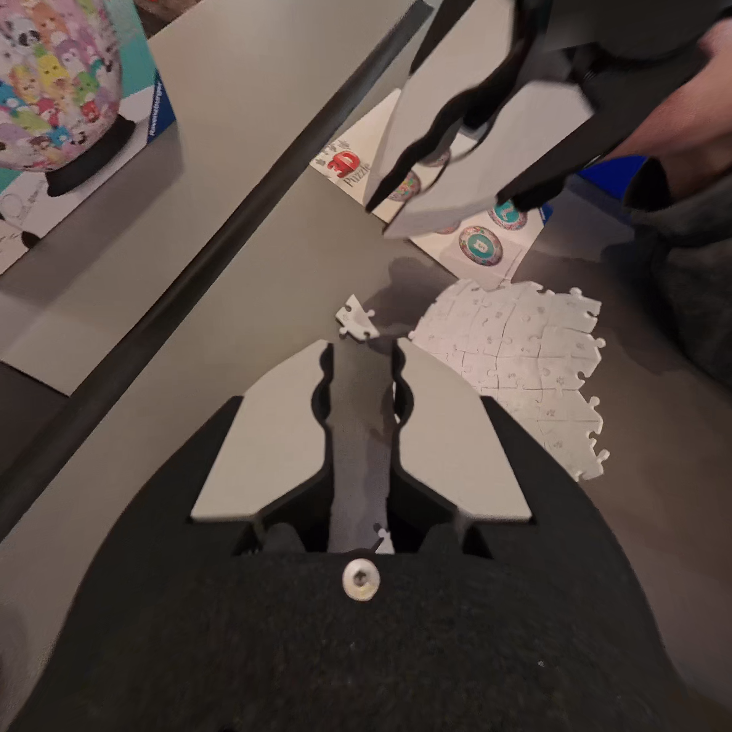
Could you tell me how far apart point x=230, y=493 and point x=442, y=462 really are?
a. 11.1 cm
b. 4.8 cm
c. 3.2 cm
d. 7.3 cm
b
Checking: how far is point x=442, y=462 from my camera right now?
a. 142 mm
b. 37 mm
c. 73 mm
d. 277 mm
c
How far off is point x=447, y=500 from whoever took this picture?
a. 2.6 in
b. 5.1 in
a
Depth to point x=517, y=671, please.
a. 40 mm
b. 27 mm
a
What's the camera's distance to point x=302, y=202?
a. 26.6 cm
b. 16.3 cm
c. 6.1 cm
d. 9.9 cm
a
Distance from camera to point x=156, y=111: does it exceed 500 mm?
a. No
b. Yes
a
